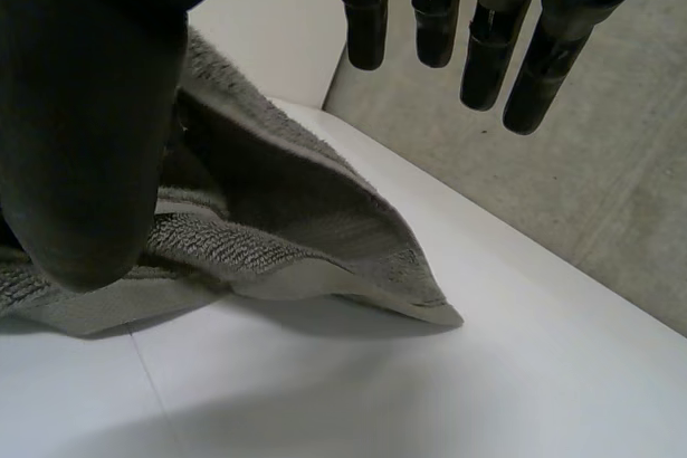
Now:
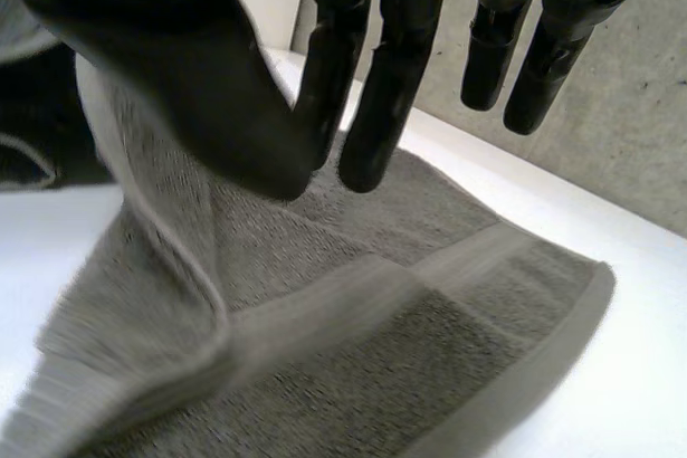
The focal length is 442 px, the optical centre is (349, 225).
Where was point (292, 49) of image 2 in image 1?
[323, 109]
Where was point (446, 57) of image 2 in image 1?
[491, 137]
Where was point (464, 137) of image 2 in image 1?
[503, 230]
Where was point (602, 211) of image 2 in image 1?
[676, 350]
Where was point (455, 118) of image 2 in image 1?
[494, 206]
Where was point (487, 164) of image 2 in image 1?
[531, 269]
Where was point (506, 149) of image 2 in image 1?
[553, 250]
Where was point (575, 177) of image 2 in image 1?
[638, 297]
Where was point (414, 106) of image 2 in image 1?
[449, 186]
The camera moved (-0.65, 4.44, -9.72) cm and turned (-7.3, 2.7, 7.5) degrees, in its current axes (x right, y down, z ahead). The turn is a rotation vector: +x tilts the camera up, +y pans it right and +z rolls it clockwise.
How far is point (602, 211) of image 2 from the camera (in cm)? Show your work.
Same point in image 1: (676, 350)
Lens distortion: small
Corrected for the turn = (676, 350) rotated by (7.3, -2.7, -7.5) degrees = (648, 248)
Disparity in x = 648 - 602 = 46 px
Pixels from centre = 648 - 349 = 299 px
Depth = (focal length * move right - pixels from centre * move ahead) / disparity = (442 * (-0.65) - 299 * (-9.72)) / 46 = (-287.3 - (-2906.28)) / 46 = 2618.98 / 46 = 56.9 cm
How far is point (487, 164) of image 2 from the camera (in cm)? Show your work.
Same point in image 1: (531, 269)
Lens distortion: small
Corrected for the turn = (531, 269) rotated by (7.3, -2.7, -7.5) degrees = (507, 190)
Disparity in y = 190 - 164 = 26 px
Pixels from centre = 190 - 225 = -35 px
Depth = (focal length * move down - pixels from centre * move ahead) / disparity = (442 * 4.44 - (-35) * (-9.72)) / 26 = (1962.48 - 340.2) / 26 = 1622.28 / 26 = 62.4 cm
